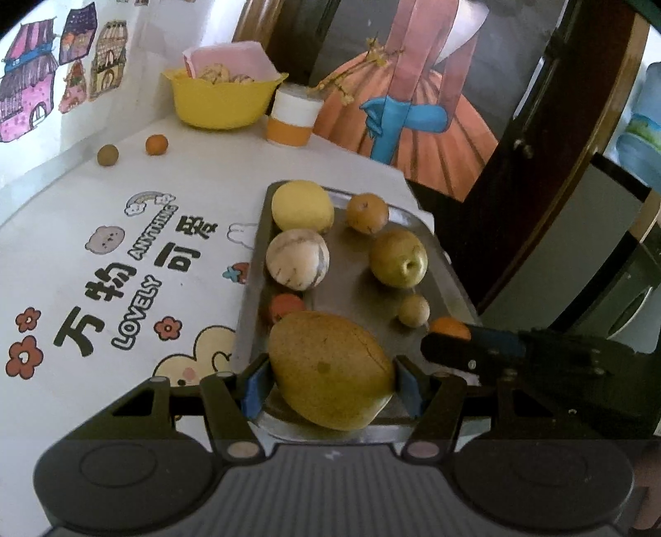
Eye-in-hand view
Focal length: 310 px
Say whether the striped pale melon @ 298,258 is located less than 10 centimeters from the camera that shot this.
no
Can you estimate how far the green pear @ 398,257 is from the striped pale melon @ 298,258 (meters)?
0.084 meters
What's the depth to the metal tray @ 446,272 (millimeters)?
311 millimeters
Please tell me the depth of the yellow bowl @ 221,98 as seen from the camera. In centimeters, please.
37.6 centimeters
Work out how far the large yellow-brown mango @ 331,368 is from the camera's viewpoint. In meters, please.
0.124 meters
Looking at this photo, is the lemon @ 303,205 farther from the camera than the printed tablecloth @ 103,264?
yes
